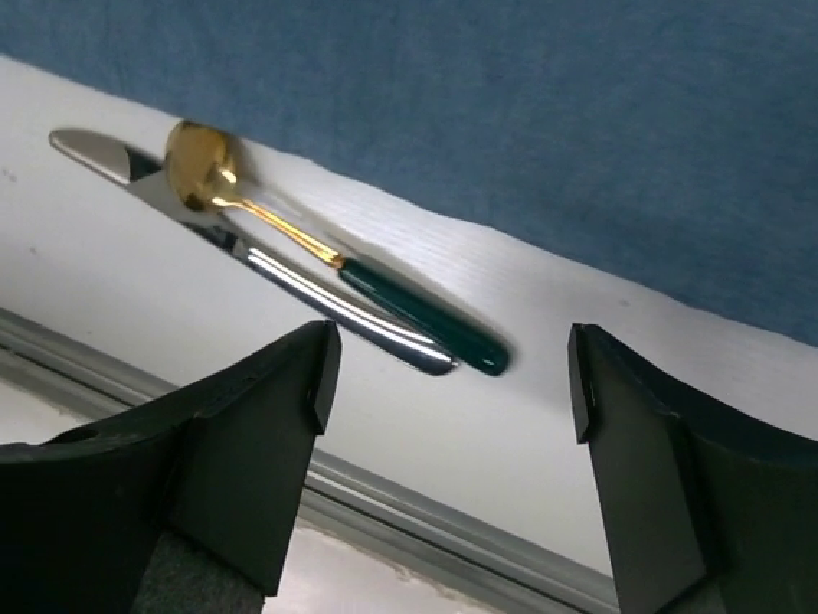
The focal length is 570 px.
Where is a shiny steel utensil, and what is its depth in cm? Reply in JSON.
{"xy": [107, 156], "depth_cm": 26.6}
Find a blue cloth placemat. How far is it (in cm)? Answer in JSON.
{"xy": [673, 103], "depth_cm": 19.3}
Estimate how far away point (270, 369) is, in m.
0.110
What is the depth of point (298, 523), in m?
0.306
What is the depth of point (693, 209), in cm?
20.2
